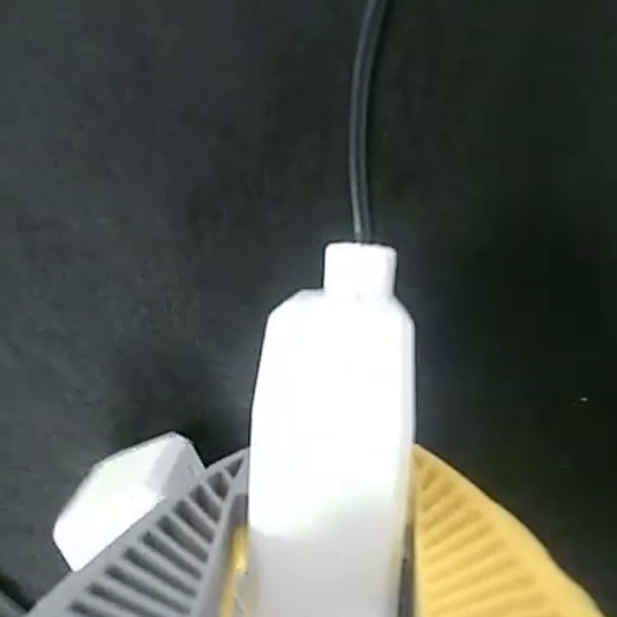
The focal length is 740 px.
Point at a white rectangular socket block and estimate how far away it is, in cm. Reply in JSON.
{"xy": [327, 466], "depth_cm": 9.9}
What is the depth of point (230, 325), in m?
0.15
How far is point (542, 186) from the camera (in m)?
0.14
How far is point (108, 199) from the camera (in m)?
0.15
